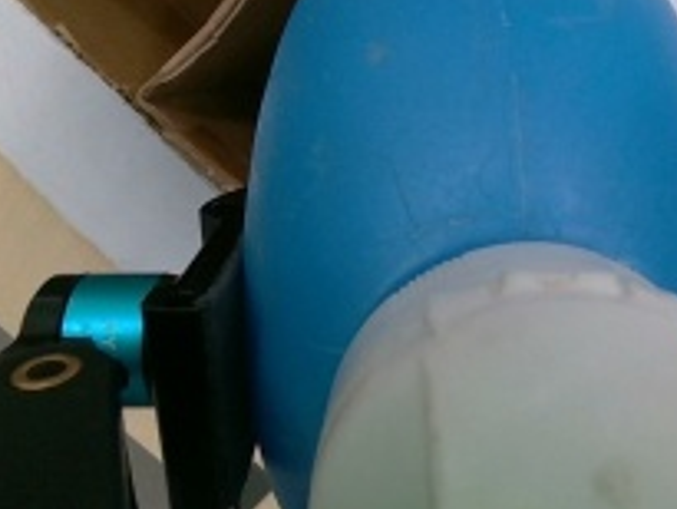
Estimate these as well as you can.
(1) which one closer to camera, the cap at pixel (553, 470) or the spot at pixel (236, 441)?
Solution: The cap at pixel (553, 470)
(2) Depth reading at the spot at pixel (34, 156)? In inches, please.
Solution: 15.5 inches
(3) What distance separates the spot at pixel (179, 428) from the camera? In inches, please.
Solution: 3.3 inches
